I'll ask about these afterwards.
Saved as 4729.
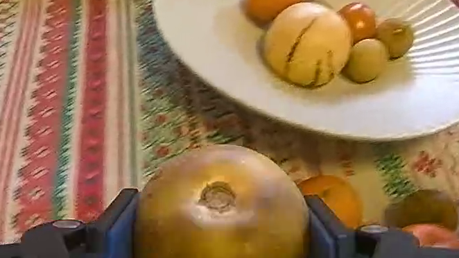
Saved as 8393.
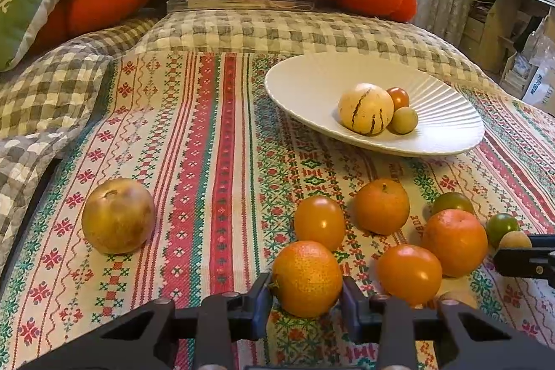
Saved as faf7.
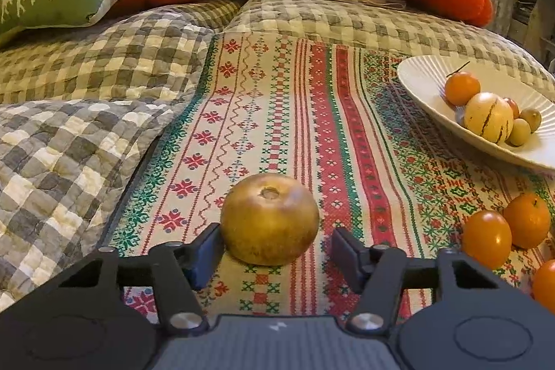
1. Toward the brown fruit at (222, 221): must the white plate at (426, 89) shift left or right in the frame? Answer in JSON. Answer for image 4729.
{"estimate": "left"}
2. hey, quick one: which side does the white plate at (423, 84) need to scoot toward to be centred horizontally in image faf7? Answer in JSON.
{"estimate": "left"}
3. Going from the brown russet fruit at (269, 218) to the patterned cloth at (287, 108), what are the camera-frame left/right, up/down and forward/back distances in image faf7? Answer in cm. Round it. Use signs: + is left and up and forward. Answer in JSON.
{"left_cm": -1, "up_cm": 7, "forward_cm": 15}
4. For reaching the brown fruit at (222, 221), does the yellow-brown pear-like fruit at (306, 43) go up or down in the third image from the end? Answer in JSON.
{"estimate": "down"}
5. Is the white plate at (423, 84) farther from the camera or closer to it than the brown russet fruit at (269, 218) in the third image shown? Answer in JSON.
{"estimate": "farther"}
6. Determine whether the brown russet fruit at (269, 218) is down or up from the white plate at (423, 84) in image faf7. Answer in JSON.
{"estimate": "down"}
